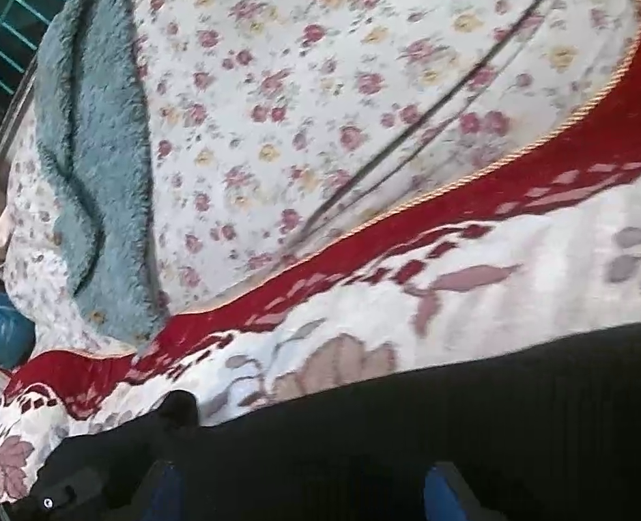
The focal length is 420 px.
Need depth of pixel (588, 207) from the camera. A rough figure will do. ~23 centimetres
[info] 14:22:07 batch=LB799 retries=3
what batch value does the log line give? it's LB799
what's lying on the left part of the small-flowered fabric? a fuzzy blue-green cloth is lying on it.
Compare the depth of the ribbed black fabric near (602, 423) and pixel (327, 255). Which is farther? Pixel (327, 255)
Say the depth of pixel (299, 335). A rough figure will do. ~31 centimetres
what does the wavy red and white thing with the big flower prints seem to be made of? it looks like a soft, plush fabric.
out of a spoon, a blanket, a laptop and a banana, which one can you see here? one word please blanket
